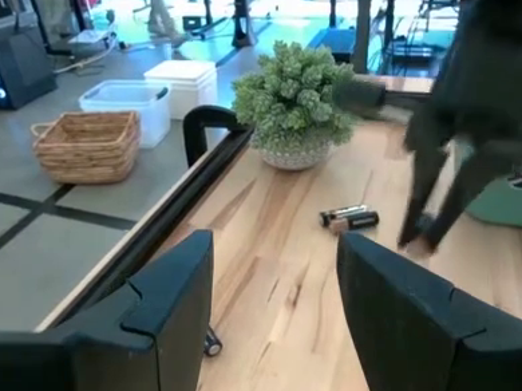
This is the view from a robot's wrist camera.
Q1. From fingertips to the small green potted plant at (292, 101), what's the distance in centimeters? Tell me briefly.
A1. My estimate: 37.5 centimeters.

